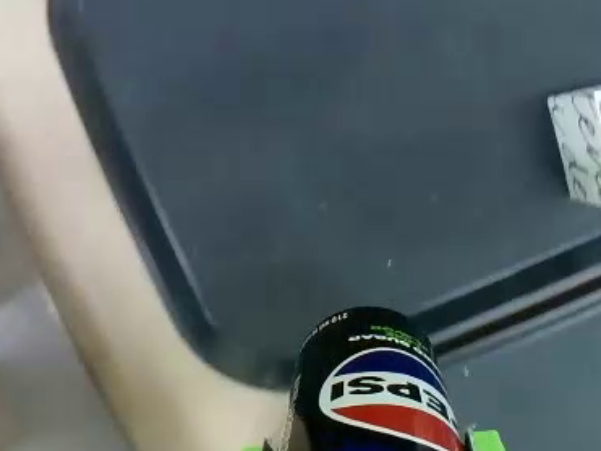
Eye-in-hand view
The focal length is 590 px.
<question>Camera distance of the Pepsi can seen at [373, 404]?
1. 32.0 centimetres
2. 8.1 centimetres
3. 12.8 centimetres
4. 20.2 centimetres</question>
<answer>3</answer>
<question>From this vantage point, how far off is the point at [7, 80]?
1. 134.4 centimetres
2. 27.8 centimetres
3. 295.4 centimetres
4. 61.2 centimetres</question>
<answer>2</answer>
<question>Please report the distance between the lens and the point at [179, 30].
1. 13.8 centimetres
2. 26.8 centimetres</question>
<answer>2</answer>
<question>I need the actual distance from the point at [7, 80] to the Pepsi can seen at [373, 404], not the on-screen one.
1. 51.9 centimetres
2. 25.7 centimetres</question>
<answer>2</answer>
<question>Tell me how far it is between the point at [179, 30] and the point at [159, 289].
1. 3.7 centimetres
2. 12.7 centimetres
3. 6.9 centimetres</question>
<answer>2</answer>
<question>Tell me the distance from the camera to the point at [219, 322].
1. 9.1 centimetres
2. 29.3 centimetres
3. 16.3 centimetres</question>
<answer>2</answer>
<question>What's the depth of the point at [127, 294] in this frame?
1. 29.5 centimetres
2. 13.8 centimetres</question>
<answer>1</answer>
